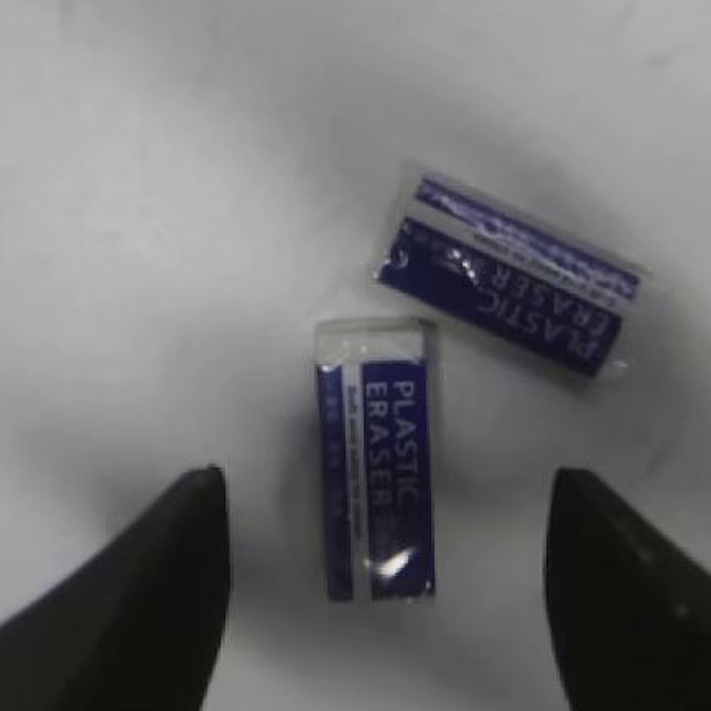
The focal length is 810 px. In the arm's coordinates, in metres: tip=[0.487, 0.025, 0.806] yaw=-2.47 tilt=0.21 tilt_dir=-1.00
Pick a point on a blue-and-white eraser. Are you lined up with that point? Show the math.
Blue-and-white eraser: pixel (374, 372)
Where the gripper would land: (382, 480)
Gap right in the picture ≈ -0.002 m
Gap up in the picture ≈ 0.020 m
Picture right, in the arm's axes = (cos(yaw), sin(yaw)) = (cos(-2.47), sin(-2.47)) = (-0.783, -0.622)
Picture up, in the arm's axes = (-sin(yaw), cos(yaw)) = (0.622, -0.783)
Move = gap right × picture right + gap up × picture up = -0.002 × (-0.783, -0.622) + 0.020 × (0.622, -0.783) = (0.014, -0.014) m
New position = tip + move = (0.487, 0.025) + (0.014, -0.014) = (0.501, 0.011) m
Distance to move = √(0.014² + (-0.014)²) = 0.01980 m
Lined up (within 0.02 m)? 0.01980 < 0.02, so yes
